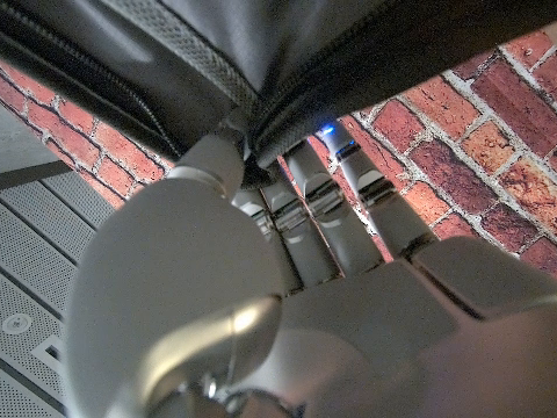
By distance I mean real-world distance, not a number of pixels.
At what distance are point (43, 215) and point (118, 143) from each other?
39.15 inches

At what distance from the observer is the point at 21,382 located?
0.91 metres

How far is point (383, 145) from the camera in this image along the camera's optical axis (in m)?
0.49

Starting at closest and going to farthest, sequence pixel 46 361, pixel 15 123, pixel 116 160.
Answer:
pixel 116 160
pixel 46 361
pixel 15 123

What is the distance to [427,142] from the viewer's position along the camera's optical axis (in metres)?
0.47

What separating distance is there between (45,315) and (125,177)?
2.699 ft

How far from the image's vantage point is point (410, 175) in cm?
49.9

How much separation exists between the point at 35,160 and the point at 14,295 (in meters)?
0.66

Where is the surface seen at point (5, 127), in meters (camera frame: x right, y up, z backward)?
(-1.125, 0.309, -1.138)

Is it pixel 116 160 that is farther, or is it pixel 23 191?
pixel 23 191

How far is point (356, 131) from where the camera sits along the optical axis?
501mm

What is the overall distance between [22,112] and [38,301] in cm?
77.4

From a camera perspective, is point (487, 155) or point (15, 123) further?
point (15, 123)

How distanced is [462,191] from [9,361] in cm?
144.8

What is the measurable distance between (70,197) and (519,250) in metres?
1.82

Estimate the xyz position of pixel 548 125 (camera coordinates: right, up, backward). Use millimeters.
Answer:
(470, 133, -428)

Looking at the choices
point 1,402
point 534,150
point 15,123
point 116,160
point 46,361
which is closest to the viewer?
point 534,150

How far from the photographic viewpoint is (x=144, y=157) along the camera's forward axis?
623 millimetres

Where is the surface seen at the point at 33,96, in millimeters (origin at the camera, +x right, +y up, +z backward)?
(-561, 235, -630)

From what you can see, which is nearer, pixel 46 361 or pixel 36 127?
pixel 36 127

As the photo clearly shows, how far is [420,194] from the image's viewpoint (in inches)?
19.91

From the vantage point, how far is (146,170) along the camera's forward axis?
0.63 m

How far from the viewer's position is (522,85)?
1.369 ft
